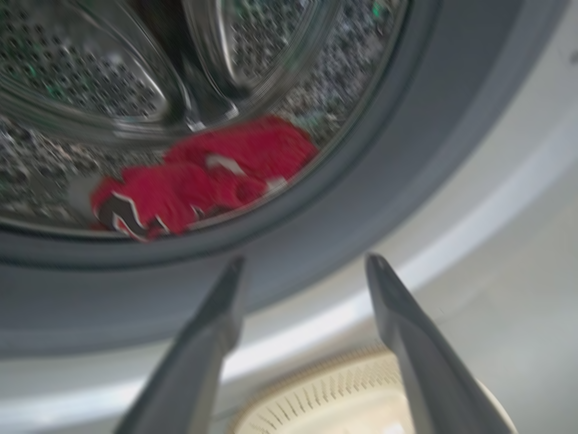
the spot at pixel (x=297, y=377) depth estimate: 11.6 in
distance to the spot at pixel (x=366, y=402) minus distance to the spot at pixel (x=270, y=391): 3.8 in
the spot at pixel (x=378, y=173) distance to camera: 6.1 in
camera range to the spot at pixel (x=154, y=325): 6.8 in
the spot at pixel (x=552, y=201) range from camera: 6.8 in
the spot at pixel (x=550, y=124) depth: 5.2 in
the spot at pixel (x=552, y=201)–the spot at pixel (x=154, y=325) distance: 9.9 in
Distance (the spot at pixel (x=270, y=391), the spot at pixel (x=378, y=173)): 9.6 in
